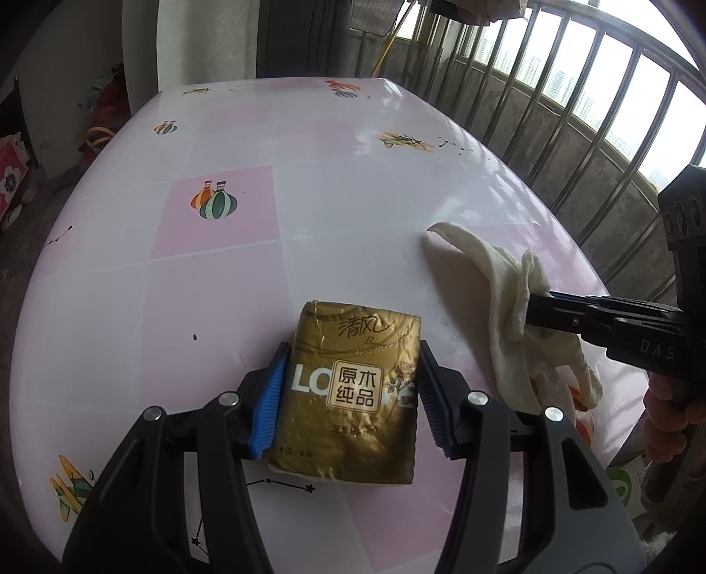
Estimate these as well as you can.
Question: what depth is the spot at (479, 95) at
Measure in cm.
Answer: Close to 92.6 cm.

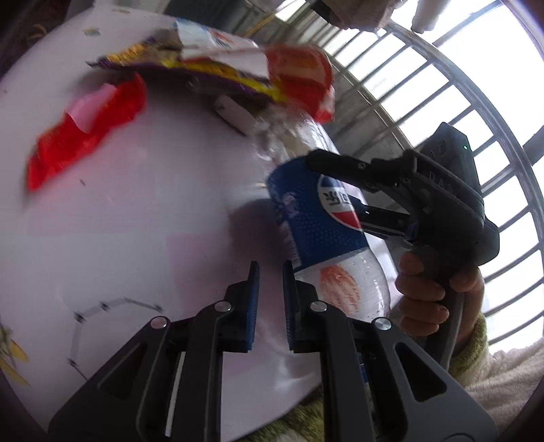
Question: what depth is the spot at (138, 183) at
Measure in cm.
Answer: Close to 11.7 cm.

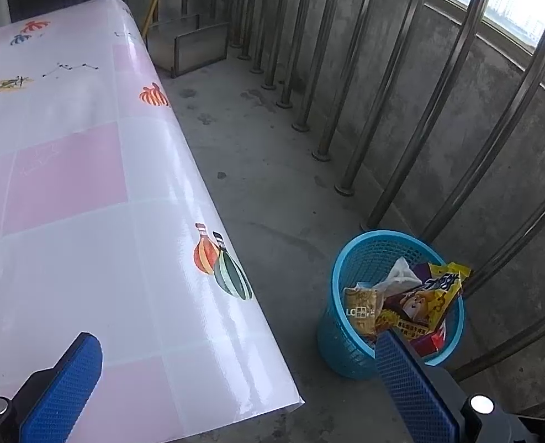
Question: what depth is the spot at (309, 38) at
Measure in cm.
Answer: Close to 101.3 cm.

